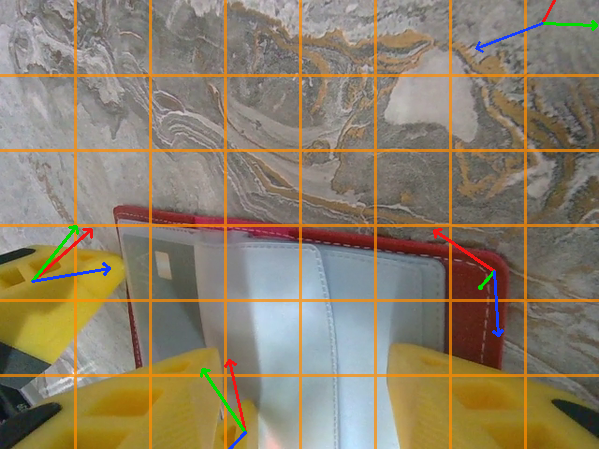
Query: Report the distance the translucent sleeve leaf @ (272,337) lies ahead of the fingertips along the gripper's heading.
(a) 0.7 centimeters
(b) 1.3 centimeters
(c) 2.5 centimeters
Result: (c)
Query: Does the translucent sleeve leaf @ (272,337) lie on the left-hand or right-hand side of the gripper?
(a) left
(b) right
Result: (a)
